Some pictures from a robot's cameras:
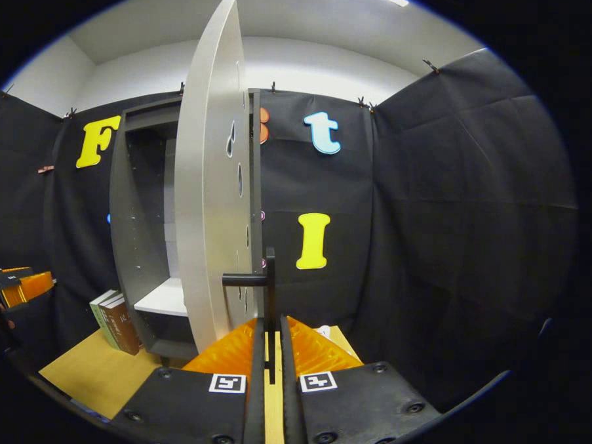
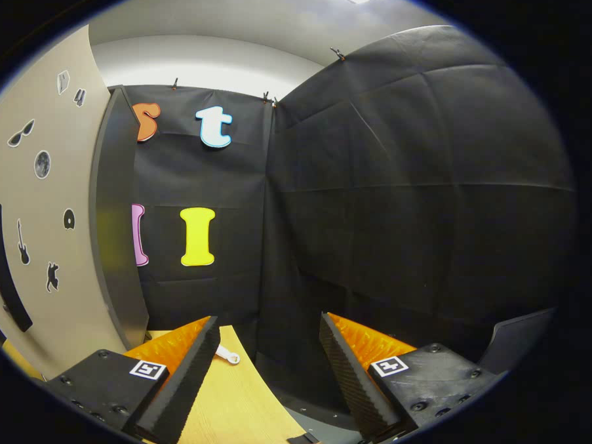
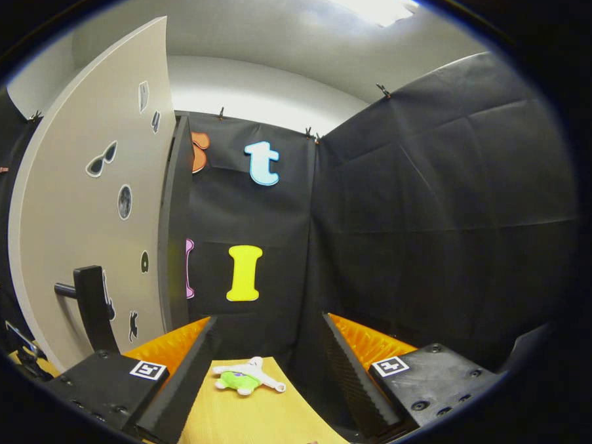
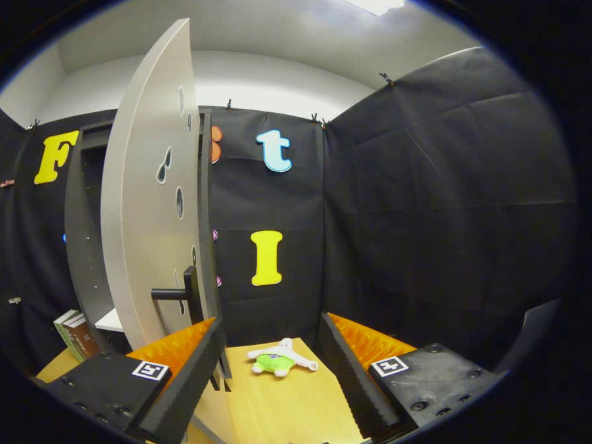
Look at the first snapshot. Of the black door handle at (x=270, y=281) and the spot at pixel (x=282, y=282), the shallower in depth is the black door handle at (x=270, y=281).
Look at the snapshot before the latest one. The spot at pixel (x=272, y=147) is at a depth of 1070mm.
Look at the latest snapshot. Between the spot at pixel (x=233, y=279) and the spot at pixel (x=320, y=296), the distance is 562mm.
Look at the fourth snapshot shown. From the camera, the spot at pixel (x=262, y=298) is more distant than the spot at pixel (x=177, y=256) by 804mm.
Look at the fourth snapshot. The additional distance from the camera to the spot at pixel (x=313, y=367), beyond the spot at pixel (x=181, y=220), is 347mm.
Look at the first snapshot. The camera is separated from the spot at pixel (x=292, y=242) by 1014mm.
